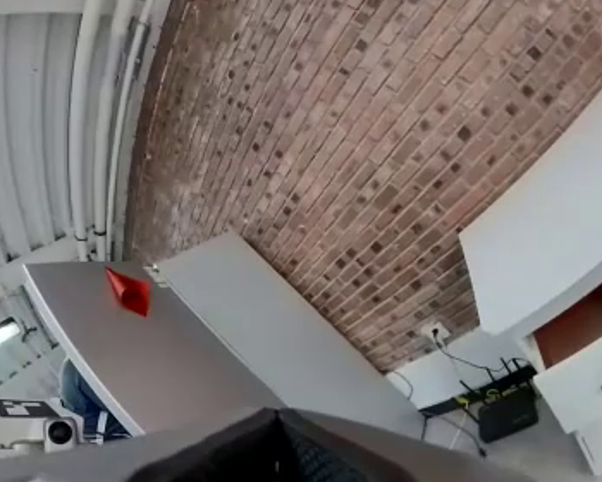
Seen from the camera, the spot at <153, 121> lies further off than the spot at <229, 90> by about 31 cm.
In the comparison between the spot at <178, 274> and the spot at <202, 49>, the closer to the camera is the spot at <178, 274>.
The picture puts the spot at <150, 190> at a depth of 175 cm.
